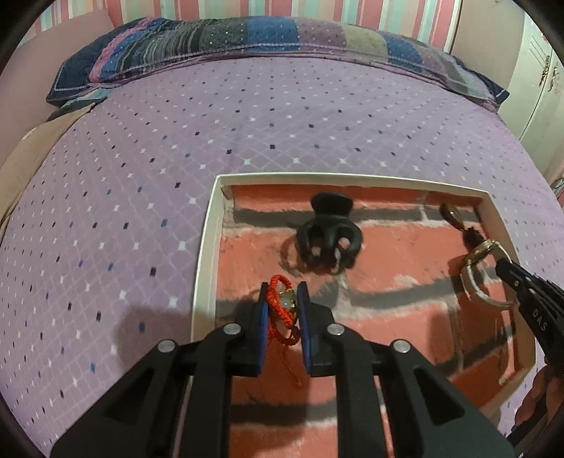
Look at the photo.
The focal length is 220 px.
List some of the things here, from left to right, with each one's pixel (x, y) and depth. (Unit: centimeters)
- black hair claw clip: [330, 240], 14.5 cm
- shallow box with brick pattern: [404, 282], 16.1 cm

